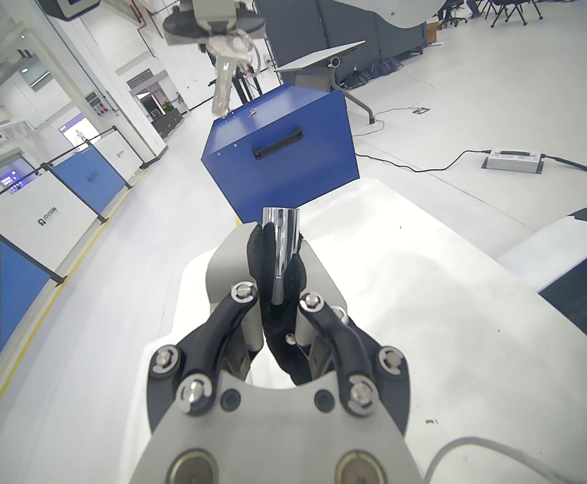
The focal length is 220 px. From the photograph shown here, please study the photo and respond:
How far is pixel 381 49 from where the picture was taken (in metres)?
3.45

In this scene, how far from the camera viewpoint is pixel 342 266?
1.388ft

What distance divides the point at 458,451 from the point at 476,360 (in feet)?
0.33

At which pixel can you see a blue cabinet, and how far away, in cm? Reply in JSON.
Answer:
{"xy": [284, 161], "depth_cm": 61.0}

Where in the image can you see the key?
[224, 84]

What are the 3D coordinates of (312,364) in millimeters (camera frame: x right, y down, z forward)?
(13, 48, 89)

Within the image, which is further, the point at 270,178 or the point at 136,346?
the point at 136,346

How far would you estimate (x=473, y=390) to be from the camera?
0.741 ft

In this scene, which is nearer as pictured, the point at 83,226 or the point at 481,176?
the point at 481,176

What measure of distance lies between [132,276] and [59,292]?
1323 millimetres

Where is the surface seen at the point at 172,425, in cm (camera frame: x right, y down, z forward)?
(-2.7, 4.5, 5.2)

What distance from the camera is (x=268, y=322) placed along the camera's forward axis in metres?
0.11

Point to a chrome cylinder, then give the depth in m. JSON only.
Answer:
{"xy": [280, 236], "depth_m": 0.111}

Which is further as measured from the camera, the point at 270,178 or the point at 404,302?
the point at 270,178

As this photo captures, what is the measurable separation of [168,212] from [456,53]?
15.241ft

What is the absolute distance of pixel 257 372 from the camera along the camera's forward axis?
13.41 inches

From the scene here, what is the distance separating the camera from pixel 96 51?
415.9 centimetres

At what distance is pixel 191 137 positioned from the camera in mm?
5632

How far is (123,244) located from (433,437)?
3.26 m

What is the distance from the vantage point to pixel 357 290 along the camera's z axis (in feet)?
1.23
